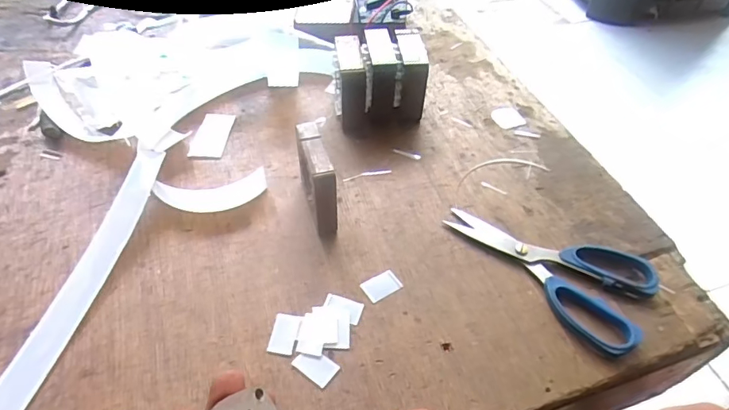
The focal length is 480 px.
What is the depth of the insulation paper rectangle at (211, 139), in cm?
51.1
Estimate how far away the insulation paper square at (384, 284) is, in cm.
39.5
